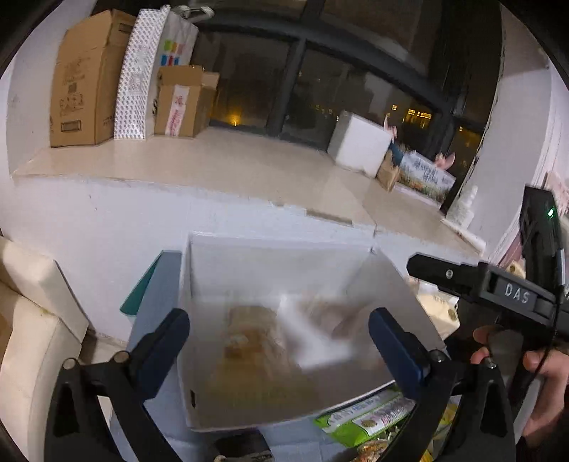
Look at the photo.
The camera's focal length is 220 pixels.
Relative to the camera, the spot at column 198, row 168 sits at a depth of 371 millimetres.
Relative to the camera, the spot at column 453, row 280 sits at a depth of 105 millimetres.
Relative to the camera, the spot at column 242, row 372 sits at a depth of 234 millimetres.
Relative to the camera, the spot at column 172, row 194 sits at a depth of 306 millimetres.
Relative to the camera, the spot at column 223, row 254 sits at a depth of 270 millimetres.
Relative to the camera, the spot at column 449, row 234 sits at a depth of 521 millimetres.
